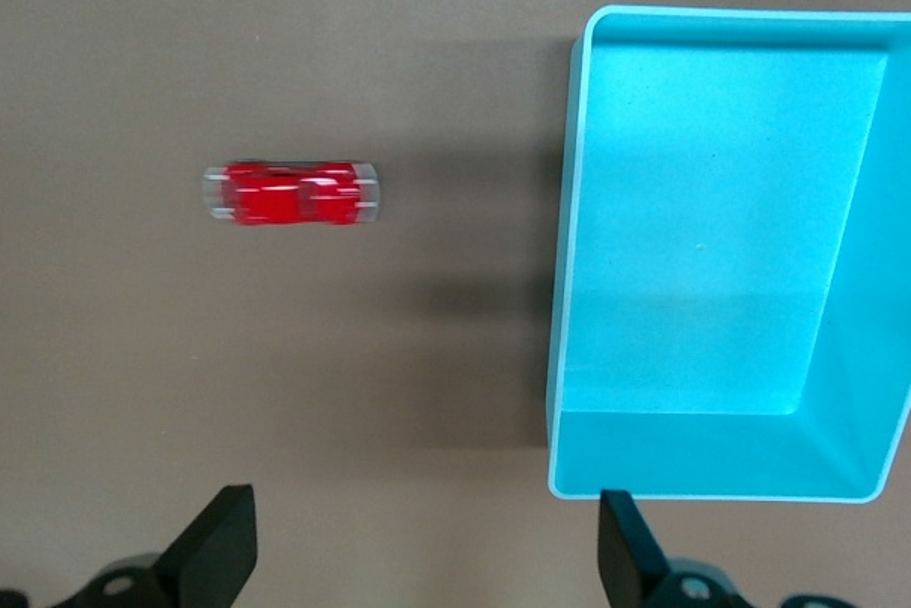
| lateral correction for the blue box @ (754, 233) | right |
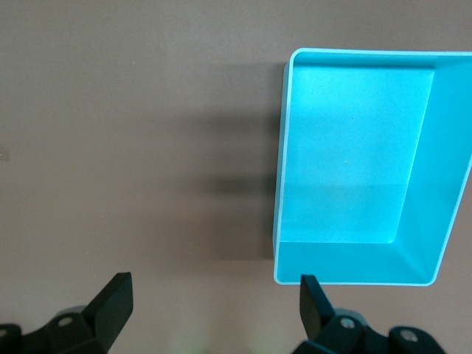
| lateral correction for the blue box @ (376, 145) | right |
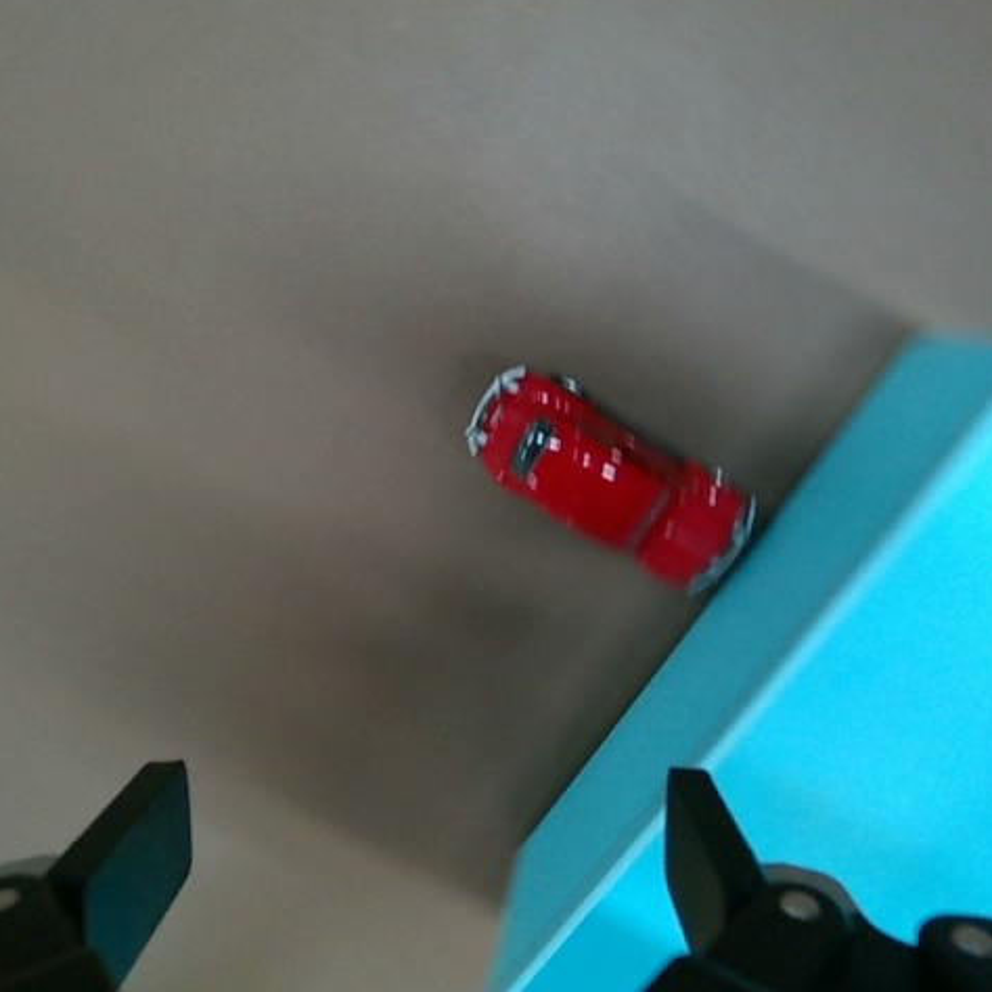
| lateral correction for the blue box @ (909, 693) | right |
